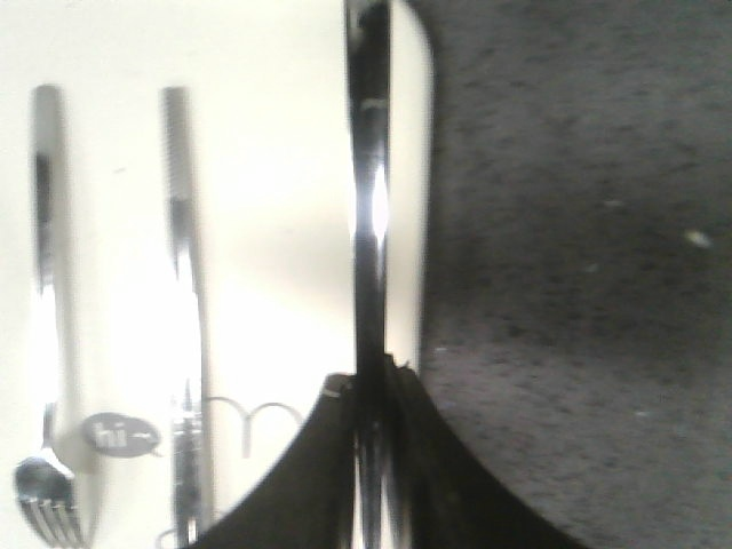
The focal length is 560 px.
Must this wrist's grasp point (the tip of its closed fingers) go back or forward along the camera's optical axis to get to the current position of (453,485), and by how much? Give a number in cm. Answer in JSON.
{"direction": "back", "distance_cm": 4.3}

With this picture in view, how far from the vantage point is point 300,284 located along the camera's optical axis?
20.8 centimetres

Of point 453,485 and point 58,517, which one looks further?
point 58,517

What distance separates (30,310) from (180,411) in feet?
0.23

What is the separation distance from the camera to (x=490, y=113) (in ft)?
0.65

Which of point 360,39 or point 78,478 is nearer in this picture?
point 360,39

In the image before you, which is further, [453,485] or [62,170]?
[62,170]

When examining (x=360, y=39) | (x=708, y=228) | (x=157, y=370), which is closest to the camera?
(x=360, y=39)

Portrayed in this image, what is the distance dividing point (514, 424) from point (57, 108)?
0.668ft

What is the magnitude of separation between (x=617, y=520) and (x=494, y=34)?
180 mm

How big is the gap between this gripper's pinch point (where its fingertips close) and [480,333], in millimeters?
98

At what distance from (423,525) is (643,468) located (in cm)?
17.4

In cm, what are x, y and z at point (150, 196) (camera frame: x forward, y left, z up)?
(20.9, 7.8, 2.4)

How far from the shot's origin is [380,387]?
4.13 inches

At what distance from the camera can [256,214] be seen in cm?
20.7

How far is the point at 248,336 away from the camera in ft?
0.70

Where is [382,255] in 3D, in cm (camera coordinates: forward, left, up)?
(10.5, -0.4, 0.1)

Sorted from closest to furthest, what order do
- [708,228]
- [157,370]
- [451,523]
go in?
[451,523], [708,228], [157,370]

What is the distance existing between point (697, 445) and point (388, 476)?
164 mm

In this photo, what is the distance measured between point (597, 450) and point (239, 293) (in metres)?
0.14

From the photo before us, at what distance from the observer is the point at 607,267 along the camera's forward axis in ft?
0.66

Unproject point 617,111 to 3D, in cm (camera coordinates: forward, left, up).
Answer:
(19.4, -8.7, 5.1)

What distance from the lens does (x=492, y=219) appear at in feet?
0.66

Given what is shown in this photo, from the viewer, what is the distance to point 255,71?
20.1cm

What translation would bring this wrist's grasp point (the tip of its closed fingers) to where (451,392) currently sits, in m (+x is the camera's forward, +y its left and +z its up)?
(0.093, -0.030, -0.017)

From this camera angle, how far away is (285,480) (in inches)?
2.99

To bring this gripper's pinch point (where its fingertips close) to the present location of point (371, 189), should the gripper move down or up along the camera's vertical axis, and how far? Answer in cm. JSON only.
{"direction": "up", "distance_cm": 4.4}
